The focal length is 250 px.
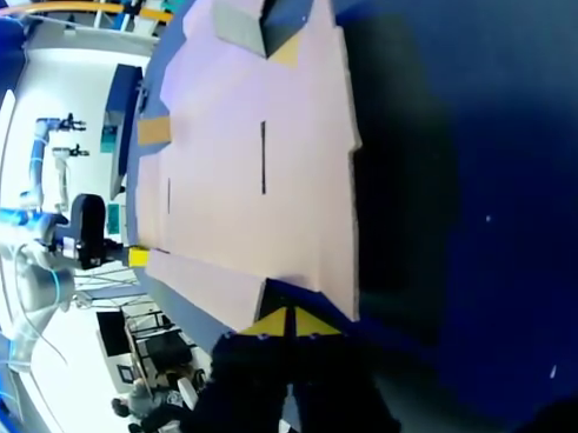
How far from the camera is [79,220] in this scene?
10.03 inches

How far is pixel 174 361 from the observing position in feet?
7.12

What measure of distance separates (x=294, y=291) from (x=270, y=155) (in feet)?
0.24

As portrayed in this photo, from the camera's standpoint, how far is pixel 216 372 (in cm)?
6.2

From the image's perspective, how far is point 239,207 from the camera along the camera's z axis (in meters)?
0.16

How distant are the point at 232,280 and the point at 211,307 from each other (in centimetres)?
3.3

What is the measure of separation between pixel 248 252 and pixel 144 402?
272.7 cm

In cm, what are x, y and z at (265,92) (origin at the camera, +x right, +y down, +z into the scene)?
(-1.5, -7.7, 13.9)

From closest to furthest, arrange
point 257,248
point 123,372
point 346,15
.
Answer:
point 346,15, point 257,248, point 123,372

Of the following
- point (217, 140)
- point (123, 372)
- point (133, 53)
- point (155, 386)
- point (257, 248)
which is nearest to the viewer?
point (257, 248)

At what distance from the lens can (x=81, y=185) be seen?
7.096ft

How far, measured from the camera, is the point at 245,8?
0.16 meters

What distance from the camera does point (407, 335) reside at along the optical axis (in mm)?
79

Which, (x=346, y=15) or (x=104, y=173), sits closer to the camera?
(x=346, y=15)

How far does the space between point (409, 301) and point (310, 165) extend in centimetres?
7.3

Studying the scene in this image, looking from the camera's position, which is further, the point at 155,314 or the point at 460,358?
the point at 155,314

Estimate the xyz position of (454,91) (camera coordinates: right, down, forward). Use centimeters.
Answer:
(5.9, -4.4, 6.5)

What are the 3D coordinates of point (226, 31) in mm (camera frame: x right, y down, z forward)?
(-35, -106, 108)

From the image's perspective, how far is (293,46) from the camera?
121 millimetres

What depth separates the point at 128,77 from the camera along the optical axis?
3.407 feet

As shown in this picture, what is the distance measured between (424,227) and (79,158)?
3373 mm

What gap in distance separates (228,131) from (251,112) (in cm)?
2.8

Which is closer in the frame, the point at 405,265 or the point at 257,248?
the point at 405,265
